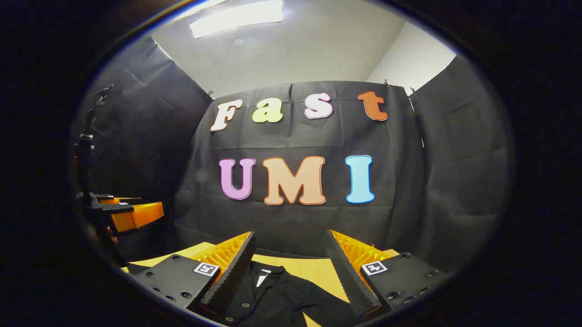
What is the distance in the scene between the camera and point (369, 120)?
2.579 ft

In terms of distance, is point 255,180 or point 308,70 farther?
point 308,70

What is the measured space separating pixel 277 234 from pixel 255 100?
1119 millimetres

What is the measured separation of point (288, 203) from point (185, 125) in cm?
111.9

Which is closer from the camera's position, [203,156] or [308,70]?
[203,156]

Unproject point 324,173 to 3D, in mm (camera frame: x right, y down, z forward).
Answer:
(200, -28, 811)

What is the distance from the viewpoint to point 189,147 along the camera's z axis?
3.591 ft

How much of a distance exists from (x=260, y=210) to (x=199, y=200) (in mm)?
506

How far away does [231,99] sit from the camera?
1.086m

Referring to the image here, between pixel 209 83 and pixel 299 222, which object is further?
pixel 209 83

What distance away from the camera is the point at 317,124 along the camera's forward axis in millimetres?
873

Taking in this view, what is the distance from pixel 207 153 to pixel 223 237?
716mm

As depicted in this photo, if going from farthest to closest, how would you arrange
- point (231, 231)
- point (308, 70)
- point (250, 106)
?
point (308, 70)
point (250, 106)
point (231, 231)

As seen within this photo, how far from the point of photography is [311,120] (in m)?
0.888

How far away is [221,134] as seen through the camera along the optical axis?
1.031m

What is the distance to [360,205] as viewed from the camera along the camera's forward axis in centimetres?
72.6

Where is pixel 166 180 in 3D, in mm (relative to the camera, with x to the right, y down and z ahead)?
(-934, 25, 859)

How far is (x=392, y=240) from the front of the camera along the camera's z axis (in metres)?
0.628

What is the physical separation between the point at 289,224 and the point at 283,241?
0.417 feet

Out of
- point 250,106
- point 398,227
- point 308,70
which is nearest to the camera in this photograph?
point 398,227

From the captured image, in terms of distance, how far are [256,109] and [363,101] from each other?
0.779m

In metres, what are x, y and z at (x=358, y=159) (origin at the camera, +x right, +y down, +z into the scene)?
(0.395, -0.119, 0.773)

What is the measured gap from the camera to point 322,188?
79.9 cm
